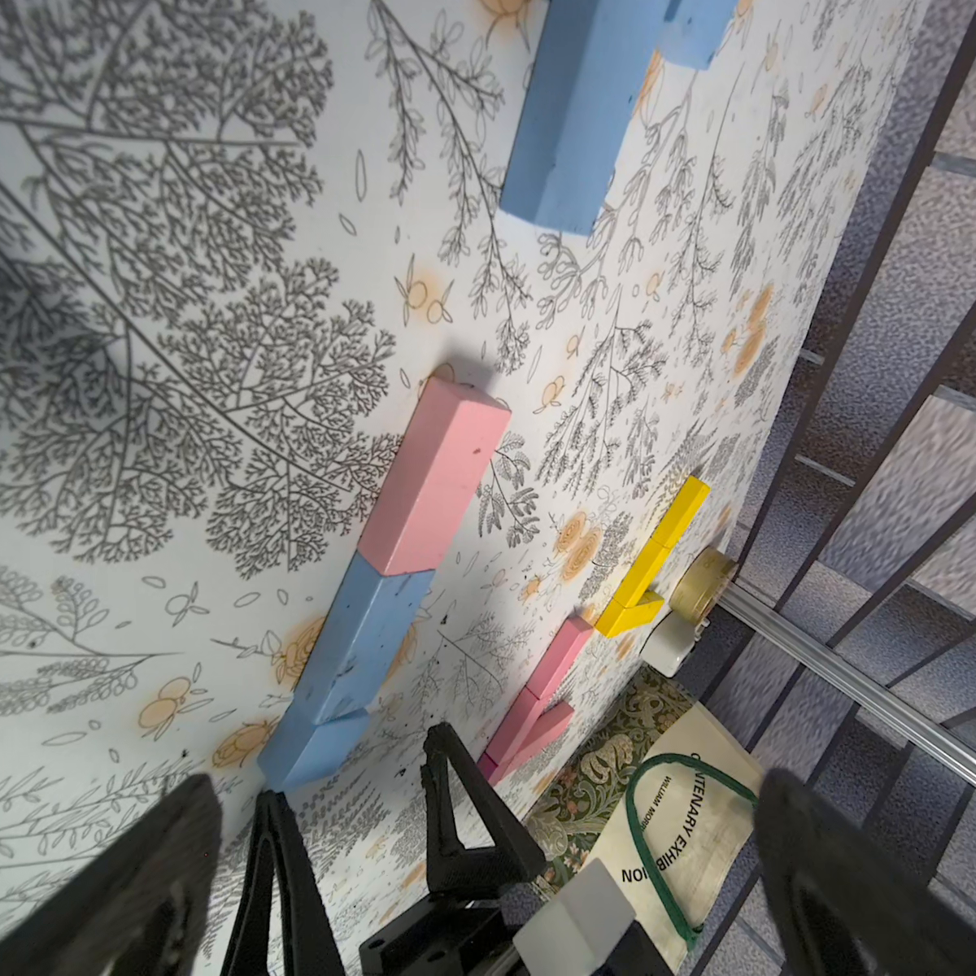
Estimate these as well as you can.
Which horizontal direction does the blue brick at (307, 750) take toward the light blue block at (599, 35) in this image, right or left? right
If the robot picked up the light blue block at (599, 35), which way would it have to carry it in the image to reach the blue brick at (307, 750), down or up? down
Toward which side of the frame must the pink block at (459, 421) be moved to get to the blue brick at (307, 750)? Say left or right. left
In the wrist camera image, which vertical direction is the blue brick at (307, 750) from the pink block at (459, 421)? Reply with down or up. down
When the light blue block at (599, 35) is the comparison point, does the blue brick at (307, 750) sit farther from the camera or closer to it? farther
